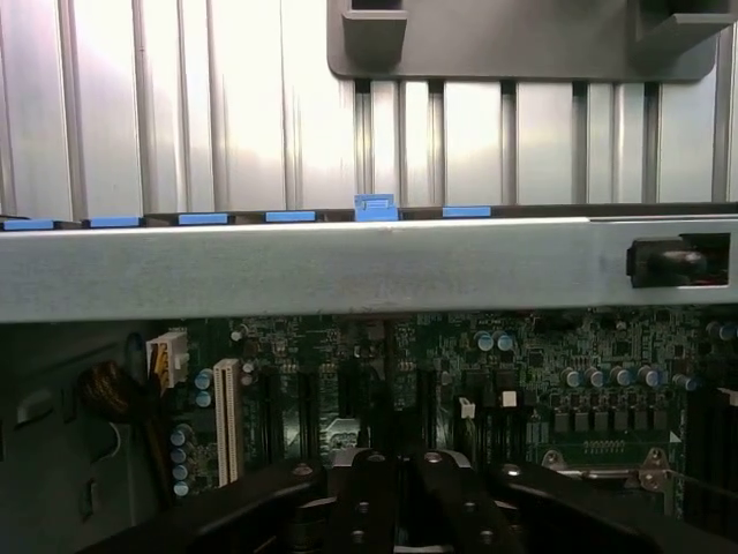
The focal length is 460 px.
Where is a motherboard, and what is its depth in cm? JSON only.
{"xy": [578, 392], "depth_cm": 23.7}
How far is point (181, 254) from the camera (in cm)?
8.3
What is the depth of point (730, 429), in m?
0.236
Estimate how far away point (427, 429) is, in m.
0.235
